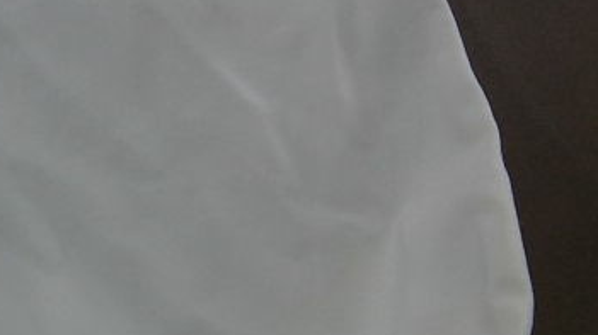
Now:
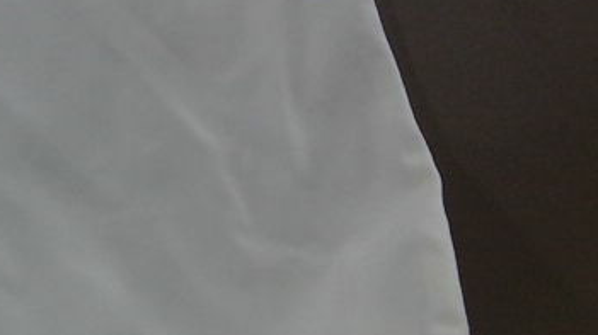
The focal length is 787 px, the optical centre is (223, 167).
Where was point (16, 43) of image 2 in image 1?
[47, 5]
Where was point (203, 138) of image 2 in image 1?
[250, 100]
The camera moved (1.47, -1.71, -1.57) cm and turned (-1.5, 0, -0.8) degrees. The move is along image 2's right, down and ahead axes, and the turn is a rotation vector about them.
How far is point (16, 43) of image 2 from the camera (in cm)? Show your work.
In image 1: (47, 5)
Lens distortion: small
With the camera's turn undone = (47, 5) rotated by (1.5, 0, 0.8) degrees = (48, -19)
Parallax in y = -19 − 43 = -62 px
Pixels from centre = -19 − 167 = -186 px
Depth = (focal length × move down − pixels from centre × move ahead) ÷ parallax = (787 × (-1.71) − (-186) × (-1.57)) ÷ (-62) = (-1345.77 − 292.02) ÷ (-62) = -1637.79 ÷ (-62) = 26.4 cm
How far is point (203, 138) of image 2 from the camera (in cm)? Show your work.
In image 1: (250, 100)
Lens distortion: small
With the camera's turn undone = (250, 100) rotated by (1.5, 0, 0.8) degrees = (251, 80)
Parallax in y = 80 − 138 = -58 px
Pixels from centre = 80 − 167 = -87 px
Depth = (focal length × move down − pixels from centre × move ahead) ÷ parallax = (787 × (-1.71) − (-87) × (-1.57)) ÷ (-58) = (-1345.77 − 136.59) ÷ (-58) = -1482.36 ÷ (-58) = 25.6 cm
